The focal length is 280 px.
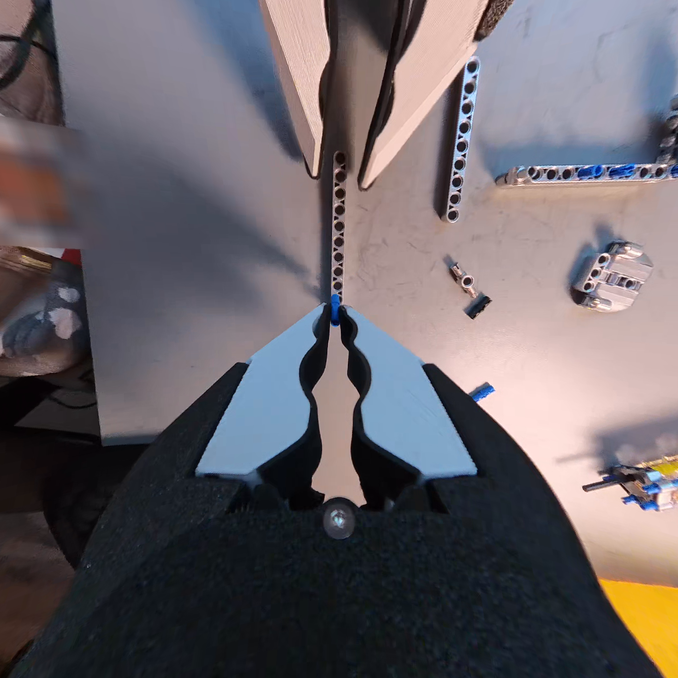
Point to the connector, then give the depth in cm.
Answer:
[469,288], 17.0 cm

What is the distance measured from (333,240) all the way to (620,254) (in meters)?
0.163

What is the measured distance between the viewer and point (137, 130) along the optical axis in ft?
0.467

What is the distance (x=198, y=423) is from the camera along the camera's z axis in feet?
0.245

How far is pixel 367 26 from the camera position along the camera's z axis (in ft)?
0.437

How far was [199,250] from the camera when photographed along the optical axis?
6.38 inches

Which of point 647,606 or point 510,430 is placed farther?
point 647,606

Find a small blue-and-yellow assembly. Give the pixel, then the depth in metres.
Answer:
(642, 488), 0.195 metres

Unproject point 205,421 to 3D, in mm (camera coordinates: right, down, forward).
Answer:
(-35, 22, 75)

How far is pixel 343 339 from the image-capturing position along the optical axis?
13.3 cm

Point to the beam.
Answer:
(338, 224)

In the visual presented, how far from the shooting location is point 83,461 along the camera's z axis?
0.193m

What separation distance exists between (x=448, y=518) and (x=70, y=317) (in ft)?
0.764

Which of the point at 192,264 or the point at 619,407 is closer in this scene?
the point at 192,264

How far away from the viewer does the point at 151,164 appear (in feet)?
0.483

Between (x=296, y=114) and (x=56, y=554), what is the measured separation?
1.833 m

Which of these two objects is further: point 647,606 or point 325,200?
point 647,606

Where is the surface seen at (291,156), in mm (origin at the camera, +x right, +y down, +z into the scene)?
(-25, -95, 149)

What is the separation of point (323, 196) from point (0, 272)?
188 mm

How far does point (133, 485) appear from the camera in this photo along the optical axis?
0.061m

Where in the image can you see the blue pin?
(335, 310)
